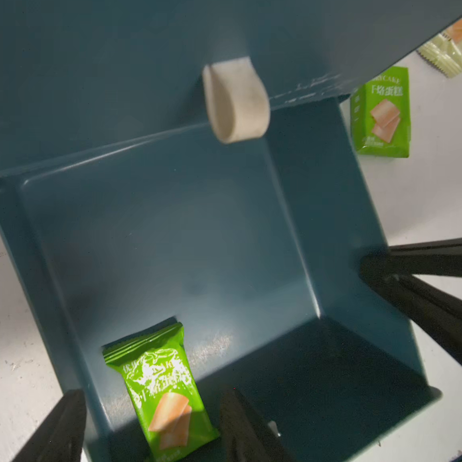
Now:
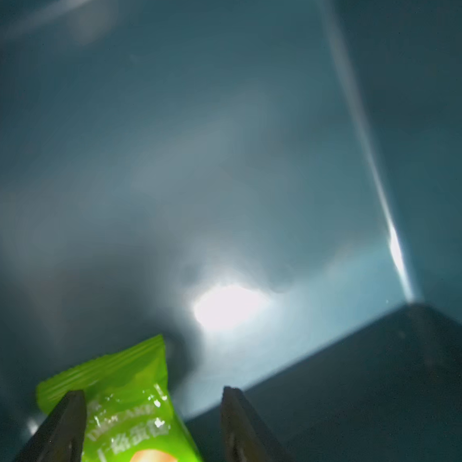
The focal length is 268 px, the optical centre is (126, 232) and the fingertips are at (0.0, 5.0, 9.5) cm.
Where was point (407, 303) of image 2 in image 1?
[317, 317]
